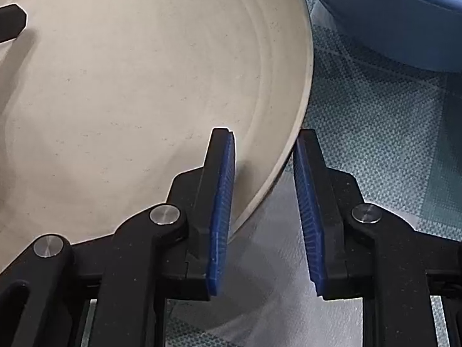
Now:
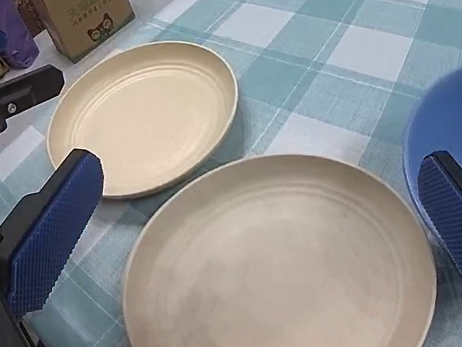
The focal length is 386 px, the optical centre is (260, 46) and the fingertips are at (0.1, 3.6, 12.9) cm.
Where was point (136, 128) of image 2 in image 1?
out of view
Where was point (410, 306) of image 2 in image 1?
[277, 87]
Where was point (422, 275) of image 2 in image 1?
[295, 45]
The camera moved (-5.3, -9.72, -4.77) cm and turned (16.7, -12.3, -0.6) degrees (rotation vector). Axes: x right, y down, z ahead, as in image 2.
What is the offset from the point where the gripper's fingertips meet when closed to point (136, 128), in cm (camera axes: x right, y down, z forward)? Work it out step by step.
In image 1: out of view, so can't triangulate
Depth ~ 36.0 cm
Right of the camera ~ -12.3 cm
Down from the camera ~ 8.1 cm
Offset = (right, down, depth) - fingertips = (-12.3, 8.1, 36.0) - (0.1, 3.6, 12.9) = (-12.4, 4.5, 23.1) cm
Would closing now pinch that exact spot? no
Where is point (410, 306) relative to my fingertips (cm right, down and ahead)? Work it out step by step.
In image 1: (277, 87)
Lens distortion: too large to triangulate
Depth ~ 17.9 cm
Right of the camera ~ 9.0 cm
Down from the camera ~ 15.5 cm
Offset = (right, down, depth) - fingertips = (9.0, 15.5, 17.9) - (0.1, 3.6, 12.9) = (8.9, 11.9, 5.0) cm
Would closing now pinch that exact spot? no
